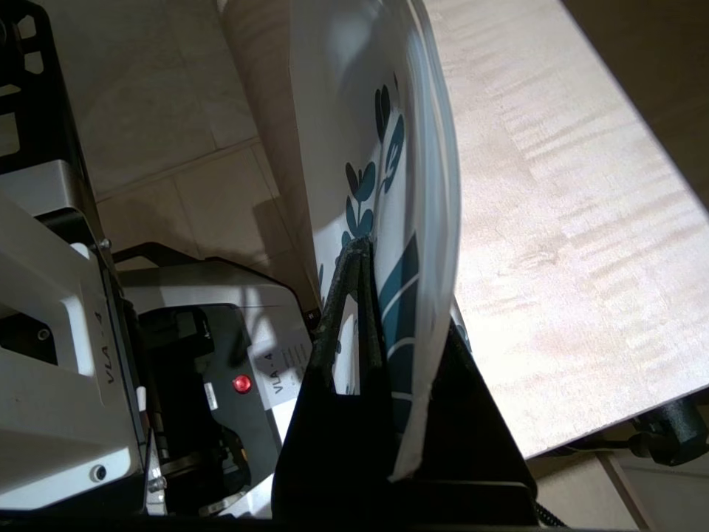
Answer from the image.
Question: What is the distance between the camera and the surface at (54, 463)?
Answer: around 29.4 cm

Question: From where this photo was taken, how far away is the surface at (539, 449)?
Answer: around 21.7 cm

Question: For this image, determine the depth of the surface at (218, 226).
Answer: around 110.4 cm

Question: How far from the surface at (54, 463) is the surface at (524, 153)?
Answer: around 34.7 cm

